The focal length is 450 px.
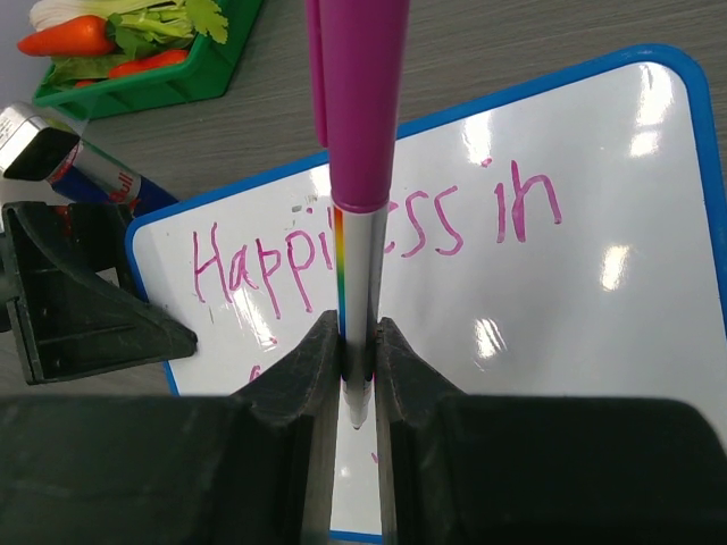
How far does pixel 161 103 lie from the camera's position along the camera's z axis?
1.889 feet

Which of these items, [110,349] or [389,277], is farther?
[110,349]

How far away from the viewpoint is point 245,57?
53.8cm

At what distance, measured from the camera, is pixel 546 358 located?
0.189 meters

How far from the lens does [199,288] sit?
0.850ft

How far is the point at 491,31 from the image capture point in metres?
0.376

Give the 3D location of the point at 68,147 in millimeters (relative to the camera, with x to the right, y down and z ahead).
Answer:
(-198, -83, 293)

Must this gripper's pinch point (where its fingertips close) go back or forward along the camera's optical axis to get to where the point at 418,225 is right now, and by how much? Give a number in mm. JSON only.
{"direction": "forward", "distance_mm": 48}

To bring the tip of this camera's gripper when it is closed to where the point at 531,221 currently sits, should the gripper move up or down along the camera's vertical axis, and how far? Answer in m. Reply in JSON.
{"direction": "up", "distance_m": 0.038}

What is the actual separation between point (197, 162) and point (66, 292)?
293 millimetres

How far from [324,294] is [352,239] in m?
0.143

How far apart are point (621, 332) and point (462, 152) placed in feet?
0.314

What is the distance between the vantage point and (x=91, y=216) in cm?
31.8

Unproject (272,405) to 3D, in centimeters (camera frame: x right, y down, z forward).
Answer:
(-1.6, 2.3, 7.5)

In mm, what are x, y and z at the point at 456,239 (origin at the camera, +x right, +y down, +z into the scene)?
(39, -14, 192)

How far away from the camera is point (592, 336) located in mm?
180

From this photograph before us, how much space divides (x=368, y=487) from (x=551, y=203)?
0.177 m

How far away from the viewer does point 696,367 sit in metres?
0.167

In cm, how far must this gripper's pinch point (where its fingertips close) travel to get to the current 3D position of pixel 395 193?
7.3

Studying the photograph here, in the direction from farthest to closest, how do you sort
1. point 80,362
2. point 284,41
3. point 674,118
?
point 284,41, point 80,362, point 674,118

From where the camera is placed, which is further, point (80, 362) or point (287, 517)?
point (80, 362)

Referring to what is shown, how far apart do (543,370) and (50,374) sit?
0.259m

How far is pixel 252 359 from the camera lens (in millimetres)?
255

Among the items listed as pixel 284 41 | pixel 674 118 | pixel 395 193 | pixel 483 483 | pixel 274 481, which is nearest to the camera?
pixel 483 483

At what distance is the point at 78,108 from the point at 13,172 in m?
0.468

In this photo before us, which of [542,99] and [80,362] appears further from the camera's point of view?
[80,362]

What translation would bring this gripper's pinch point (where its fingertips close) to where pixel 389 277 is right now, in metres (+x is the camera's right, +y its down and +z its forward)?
(0.014, -0.015, 0.059)
